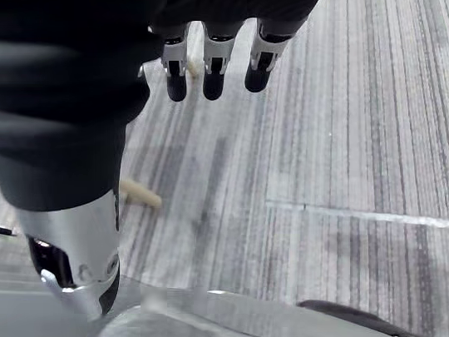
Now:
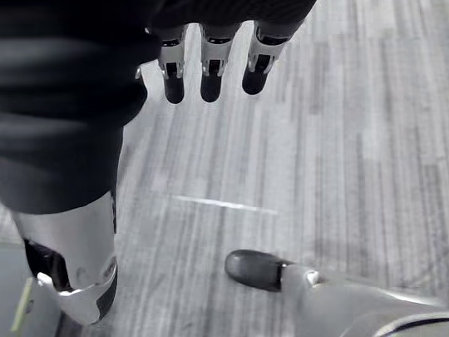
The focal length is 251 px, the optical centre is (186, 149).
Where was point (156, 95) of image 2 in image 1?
hidden
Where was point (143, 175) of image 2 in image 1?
[251, 177]
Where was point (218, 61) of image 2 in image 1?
on the gripper
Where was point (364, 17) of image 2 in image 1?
out of view
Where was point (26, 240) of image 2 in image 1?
on the gripper
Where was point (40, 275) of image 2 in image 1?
on the gripper
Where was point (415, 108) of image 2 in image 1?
out of view
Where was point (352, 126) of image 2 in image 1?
out of view
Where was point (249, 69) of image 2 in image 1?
on the gripper
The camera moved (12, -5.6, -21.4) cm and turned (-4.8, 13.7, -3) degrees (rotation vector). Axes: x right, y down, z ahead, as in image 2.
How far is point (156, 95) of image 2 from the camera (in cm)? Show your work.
In image 1: hidden, so can't triangulate
Depth ≈ 77.2 cm
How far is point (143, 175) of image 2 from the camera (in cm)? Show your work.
In image 1: (251, 177)
Lens distortion: small
With the camera's turn undone = (251, 177) rotated by (4.8, -13.7, 3) degrees = (188, 157)
Parallax in x = 188 - 143 = 45 px
Pixels from centre = 188 - 186 = 2 px
Depth = (focal length * move right - pixels from centre * move ahead) / parallax = (251 * 12 - 2 * (-21.4)) / 45 = (3012 - (-42.8)) / 45 = 3054.8 / 45 = 67.9 cm
